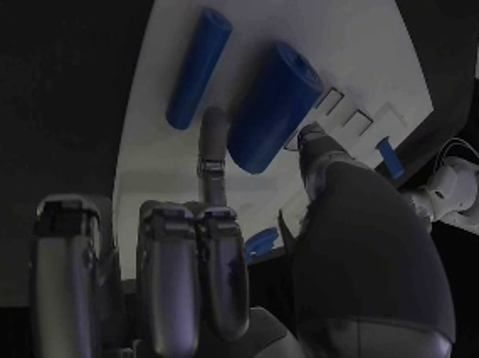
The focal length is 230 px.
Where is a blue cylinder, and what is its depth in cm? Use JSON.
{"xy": [286, 88], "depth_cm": 10.3}
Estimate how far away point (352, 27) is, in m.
0.120
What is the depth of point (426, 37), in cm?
15.1
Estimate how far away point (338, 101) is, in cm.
15.4
